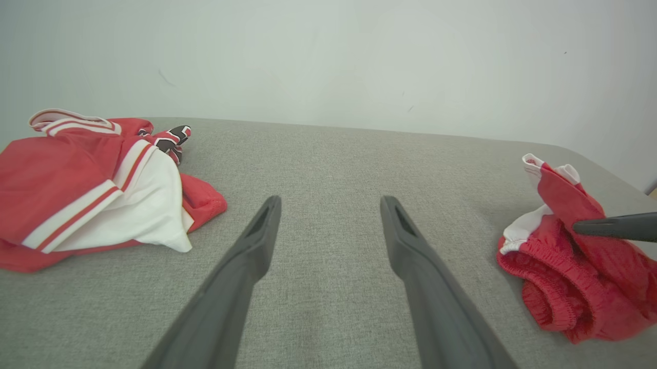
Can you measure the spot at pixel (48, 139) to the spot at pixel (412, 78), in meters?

0.612

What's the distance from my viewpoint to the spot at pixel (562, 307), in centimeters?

18.6

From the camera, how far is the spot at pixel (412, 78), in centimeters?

58.4

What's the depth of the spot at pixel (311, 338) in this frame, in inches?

6.7

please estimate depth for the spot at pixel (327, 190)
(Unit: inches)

11.1

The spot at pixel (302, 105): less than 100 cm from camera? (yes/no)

Yes.

